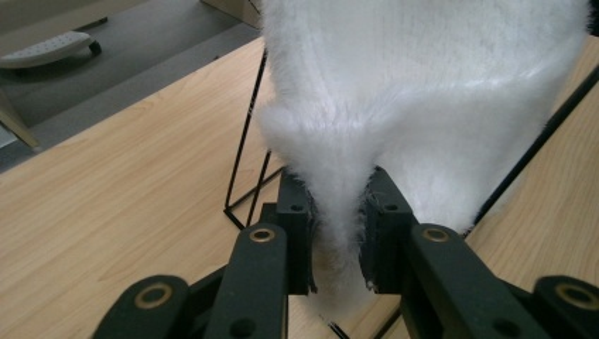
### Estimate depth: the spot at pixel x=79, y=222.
27.6 cm

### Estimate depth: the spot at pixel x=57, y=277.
24.6 cm

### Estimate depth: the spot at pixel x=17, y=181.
30.7 cm

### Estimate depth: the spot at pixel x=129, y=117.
36.1 cm

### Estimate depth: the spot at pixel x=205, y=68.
41.6 cm

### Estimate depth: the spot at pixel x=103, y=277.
24.4 cm

